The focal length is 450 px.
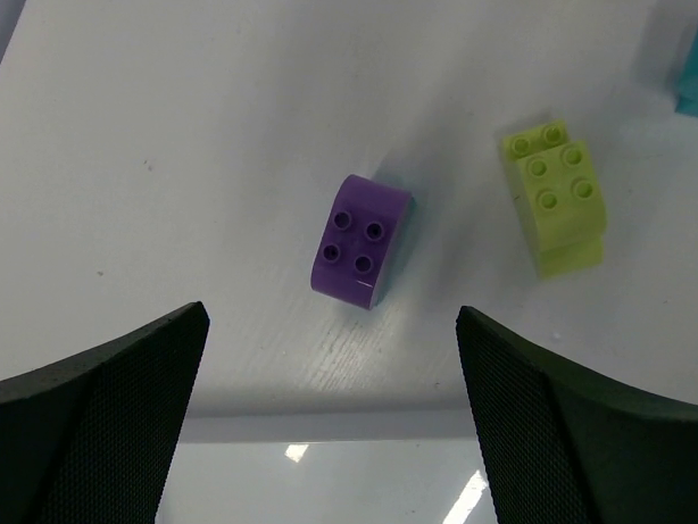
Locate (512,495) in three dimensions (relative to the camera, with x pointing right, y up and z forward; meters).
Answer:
(0.038, -0.055, 0.104)

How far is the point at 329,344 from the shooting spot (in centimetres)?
27.0

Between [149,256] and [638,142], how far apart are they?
29.6 cm

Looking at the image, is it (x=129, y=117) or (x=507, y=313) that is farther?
(x=129, y=117)

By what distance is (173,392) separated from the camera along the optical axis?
124mm

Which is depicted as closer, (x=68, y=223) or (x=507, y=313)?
(x=507, y=313)

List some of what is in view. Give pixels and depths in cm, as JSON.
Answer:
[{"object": "purple brick", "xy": [360, 241], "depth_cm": 20.6}]

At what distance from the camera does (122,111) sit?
0.292 metres

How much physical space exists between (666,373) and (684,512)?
216 mm

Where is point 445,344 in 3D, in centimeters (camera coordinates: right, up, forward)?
(5.5, -4.8, 25.5)

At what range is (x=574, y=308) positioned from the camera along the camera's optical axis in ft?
0.789

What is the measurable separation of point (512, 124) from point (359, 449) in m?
0.207

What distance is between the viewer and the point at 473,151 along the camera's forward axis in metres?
0.248

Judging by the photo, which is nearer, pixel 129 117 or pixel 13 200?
pixel 129 117

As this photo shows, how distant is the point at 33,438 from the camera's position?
0.067 m

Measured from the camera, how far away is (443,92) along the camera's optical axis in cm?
25.0

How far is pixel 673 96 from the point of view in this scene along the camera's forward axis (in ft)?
0.745

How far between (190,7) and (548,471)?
1.026ft
